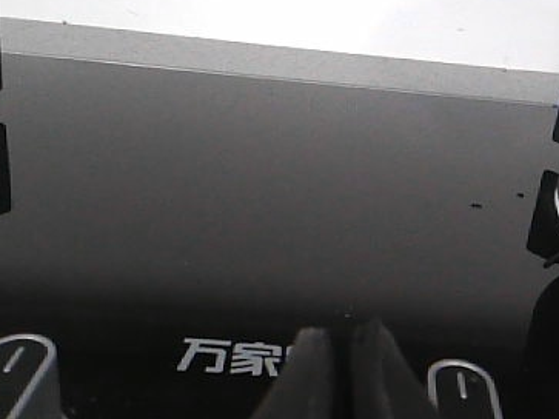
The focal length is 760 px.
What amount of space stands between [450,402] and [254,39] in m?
0.438

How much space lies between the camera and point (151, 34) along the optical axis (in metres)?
0.557

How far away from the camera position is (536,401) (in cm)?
22.7

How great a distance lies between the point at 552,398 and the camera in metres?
0.227

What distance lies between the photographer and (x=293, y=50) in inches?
21.74

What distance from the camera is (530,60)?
0.558 meters

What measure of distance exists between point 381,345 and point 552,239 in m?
0.238

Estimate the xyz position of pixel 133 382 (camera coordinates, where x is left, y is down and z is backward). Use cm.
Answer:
(4.1, 4.9, -22.5)

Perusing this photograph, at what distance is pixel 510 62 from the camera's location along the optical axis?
0.559 metres

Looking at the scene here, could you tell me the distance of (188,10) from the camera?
21.83 inches

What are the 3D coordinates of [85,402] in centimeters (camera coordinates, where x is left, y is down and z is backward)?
(5.2, 5.2, -21.8)

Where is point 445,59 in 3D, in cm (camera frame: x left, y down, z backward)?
(-12.6, -11.3, -56.1)

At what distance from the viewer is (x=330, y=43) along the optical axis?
1.838 feet

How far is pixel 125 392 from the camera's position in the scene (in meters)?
0.222

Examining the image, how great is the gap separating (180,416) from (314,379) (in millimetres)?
130

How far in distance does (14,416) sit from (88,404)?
0.241 feet
